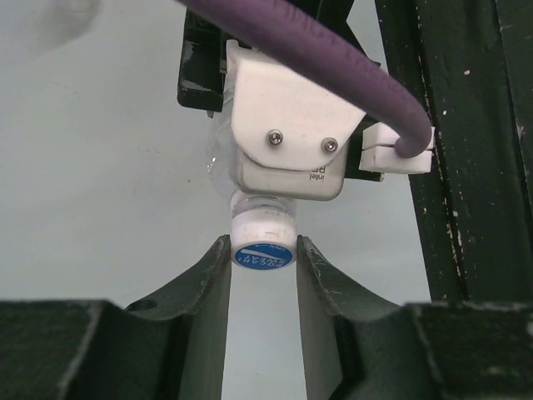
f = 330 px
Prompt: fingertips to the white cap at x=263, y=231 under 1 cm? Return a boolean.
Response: false

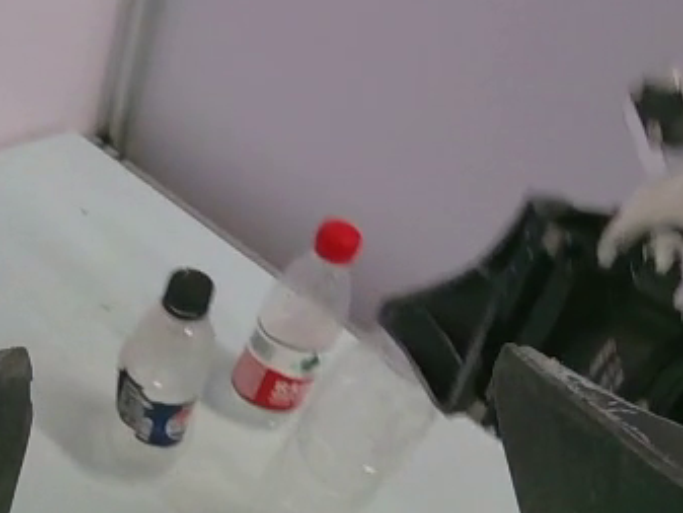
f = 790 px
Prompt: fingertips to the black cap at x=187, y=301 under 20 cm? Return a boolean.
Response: false

